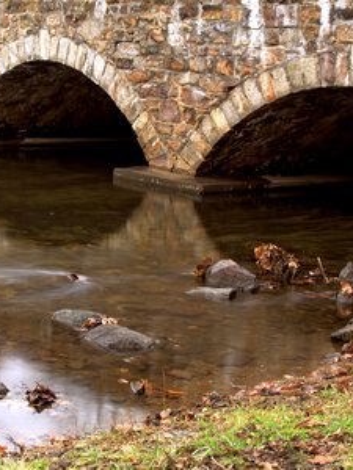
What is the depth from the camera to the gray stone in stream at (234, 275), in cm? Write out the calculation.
Edges: (205, 274), (258, 281)
True size parallel to the image plane: about 36.8 cm
Size in the image = sqrt((258 - 205)^2 + (281 - 274)^2) = 53 px
Focal length: about 1110 px
Distance = focal length * true size / size in the image = 1110 * 36.8 / 53 = 770.7 cm
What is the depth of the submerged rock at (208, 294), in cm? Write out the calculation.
Edges: (184, 292), (237, 294)
True size parallel to the image plane: about 35.0 cm
Size in the image = sqrt((237 - 184)^2 + (294 - 292)^2) = 53 px
Distance = focal length * true size / size in the image = 1110 * 35.0 / 53 = 733.0 cm
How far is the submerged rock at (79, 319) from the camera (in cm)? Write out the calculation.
Edges: (51, 314), (102, 316)
True size parallel to the image plane: about 30.6 cm
Size in the image = sqrt((102 - 51)^2 + (316 - 314)^2) = 51 px
Distance = focal length * true size / size in the image = 1110 * 30.6 / 51 = 666.0 cm
